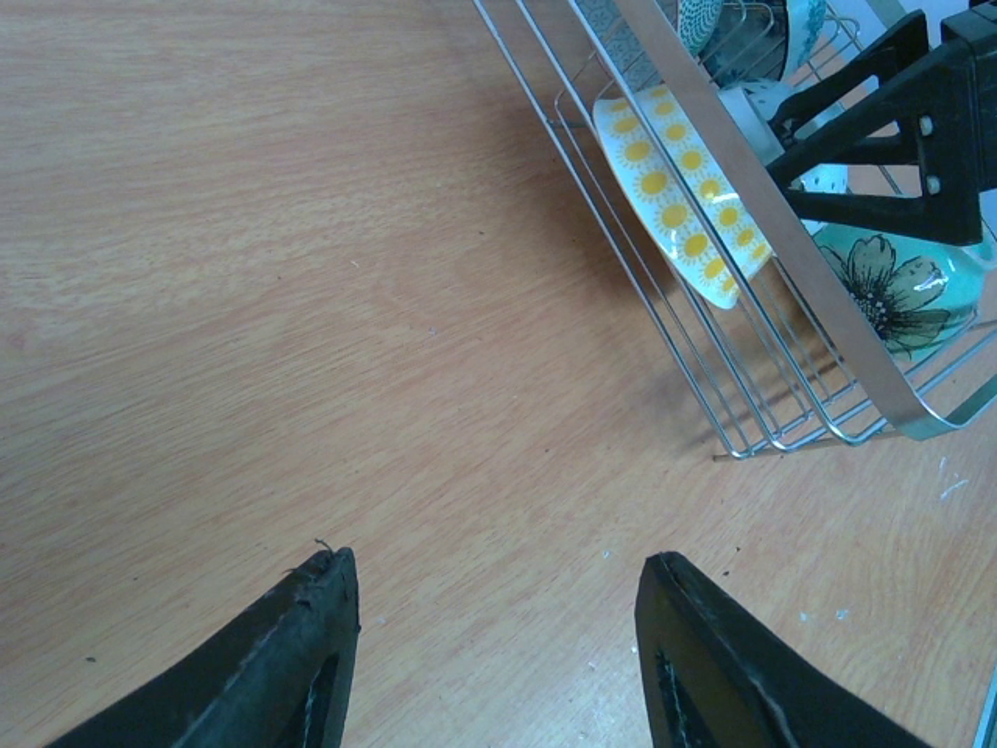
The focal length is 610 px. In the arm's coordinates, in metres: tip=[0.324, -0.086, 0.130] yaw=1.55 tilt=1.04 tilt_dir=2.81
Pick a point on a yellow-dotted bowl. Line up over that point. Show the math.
Yellow-dotted bowl: at (665, 214)
Going straight down, the gripper lands at: (319, 647)
Error right in the image: about 0.107 m
Error up in the image: about 0.169 m
Image right, in the arm's axes = (cos(yaw), sin(yaw)) = (cos(1.55), sin(1.55)) = (0.021, 1.000)
Image up, in the arm's axes = (-sin(yaw), cos(yaw)) = (-1.000, 0.021)
Move = error right * image right + error up * image up = 0.107 * (0.021, 1.000) + 0.169 * (-1.000, 0.021) = (-0.167, 0.111) m
Target = tip + move = (0.324, -0.086) + (-0.167, 0.111) = (0.157, 0.025) m
Distance to move = sqrt((-0.167)^2 + 0.111^2) = 0.201 m
Lined up before the move (within 0.02 m)? 0.201 >= 0.02, so no
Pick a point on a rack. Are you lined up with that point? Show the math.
Rack: at (773, 382)
Going straight down, the gripper lands at: (319, 647)
Error right in the image: about 0.246 m
Error up in the image: about 0.155 m
Image right, in the arm's axes = (cos(yaw), sin(yaw)) = (cos(1.55), sin(1.55)) = (0.021, 1.000)
Image up, in the arm's axes = (-sin(yaw), cos(yaw)) = (-1.000, 0.021)
Move = error right * image right + error up * image up = 0.246 * (0.021, 1.000) + 0.155 * (-1.000, 0.021) = (-0.150, 0.249) m
Target = tip + move = (0.324, -0.086) + (-0.150, 0.249) = (0.174, 0.163) m
Distance to move = sqrt((-0.150)^2 + 0.249^2) = 0.291 m
Lined up (within 0.02 m)? 0.291 >= 0.02, so no
